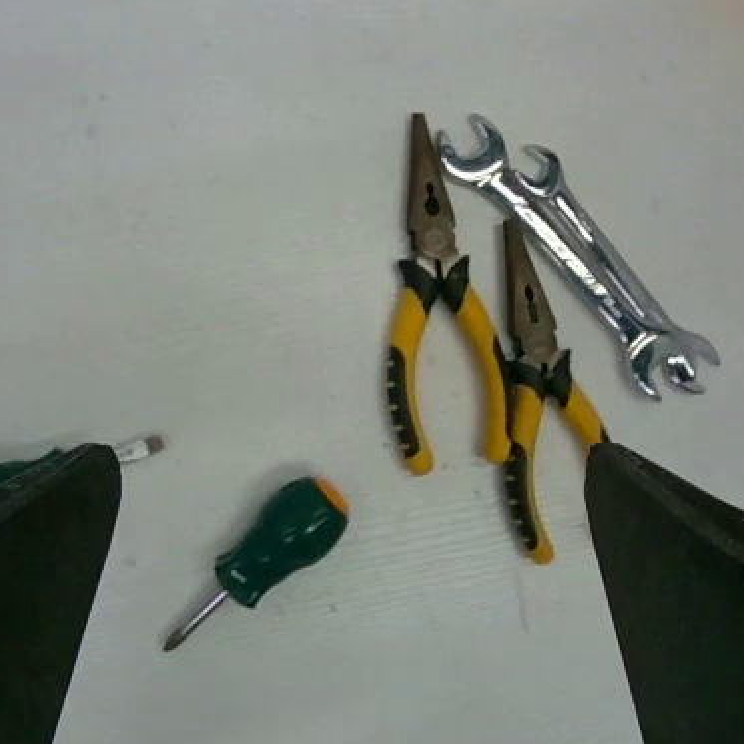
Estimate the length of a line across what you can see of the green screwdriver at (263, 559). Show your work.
Physical span: about 9.9 cm
Edge pixels: (175, 648), (336, 487)
Span in pixels = sqrt((336 - 175)^2 + (648 - 487)^2) = 228 px
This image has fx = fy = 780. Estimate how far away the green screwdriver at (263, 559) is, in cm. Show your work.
Depth = focal length * physical span / span in pixels = 780 * 9.9 / 228 = 33.9 cm
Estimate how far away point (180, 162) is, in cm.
33.9
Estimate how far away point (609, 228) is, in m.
0.383
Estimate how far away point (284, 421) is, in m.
0.345
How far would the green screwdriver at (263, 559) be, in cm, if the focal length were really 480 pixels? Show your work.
Depth = focal length * physical span / span in pixels = 480 * 9.9 / 228 = 20.8 cm
